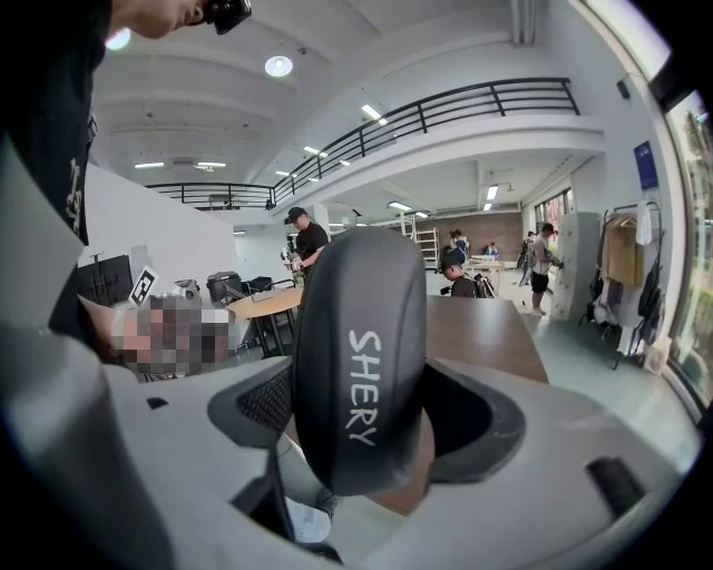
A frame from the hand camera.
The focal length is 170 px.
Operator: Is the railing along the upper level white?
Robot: No, it is black.
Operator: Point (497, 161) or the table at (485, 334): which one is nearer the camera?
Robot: table at (485, 334)
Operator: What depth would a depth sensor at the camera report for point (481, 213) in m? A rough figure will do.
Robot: 5.0
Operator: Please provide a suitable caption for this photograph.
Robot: A fisheye view past a dark, rounded part marked "SHERY" shows a bright, high-ceilinged room with several people in it.
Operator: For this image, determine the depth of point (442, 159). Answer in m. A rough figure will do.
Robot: 2.0
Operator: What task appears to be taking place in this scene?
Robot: The specific task is unclear, although several people appear to be occupied around a shared workspace.
